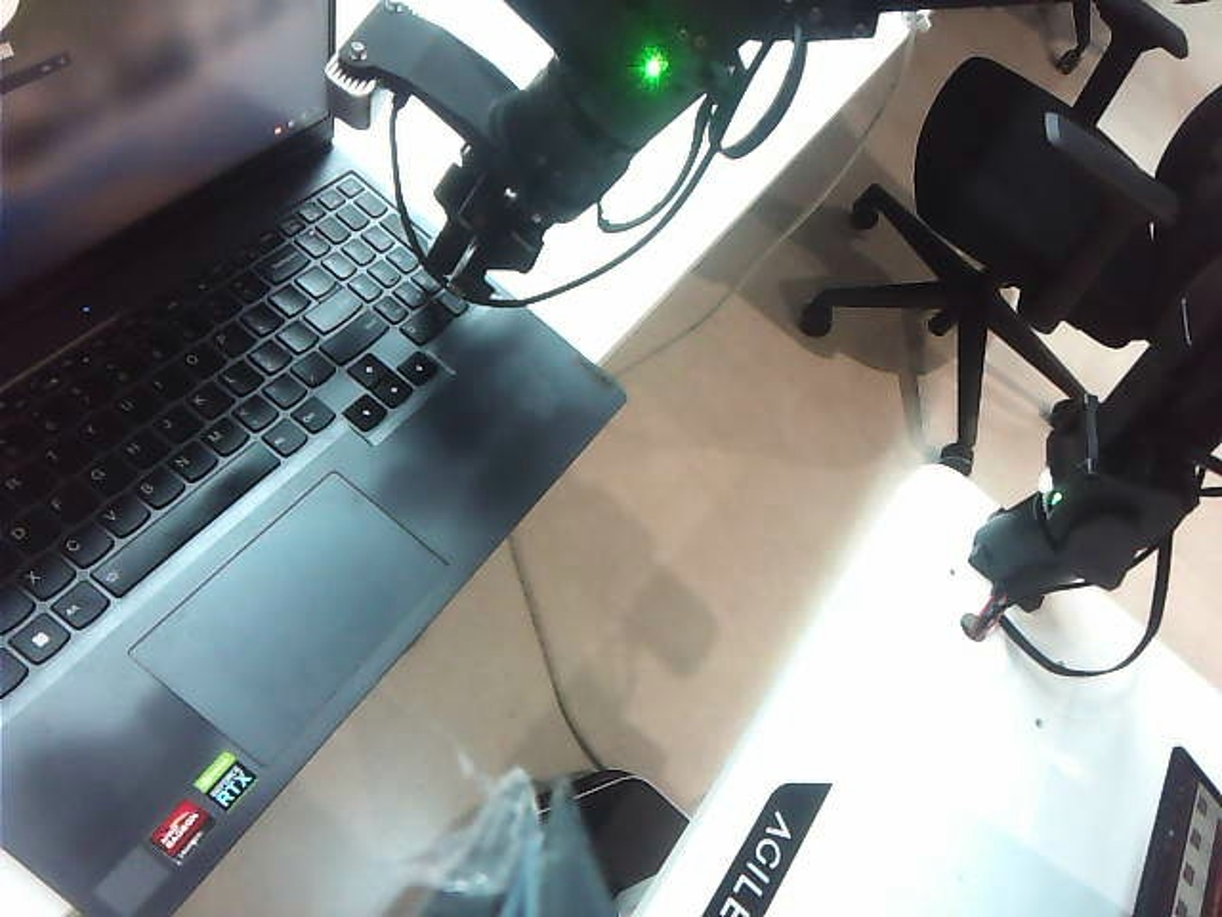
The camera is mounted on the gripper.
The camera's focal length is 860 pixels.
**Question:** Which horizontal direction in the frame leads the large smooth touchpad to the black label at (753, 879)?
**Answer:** right

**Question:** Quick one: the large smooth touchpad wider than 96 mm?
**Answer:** no

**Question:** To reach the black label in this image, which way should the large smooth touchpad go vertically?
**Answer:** down

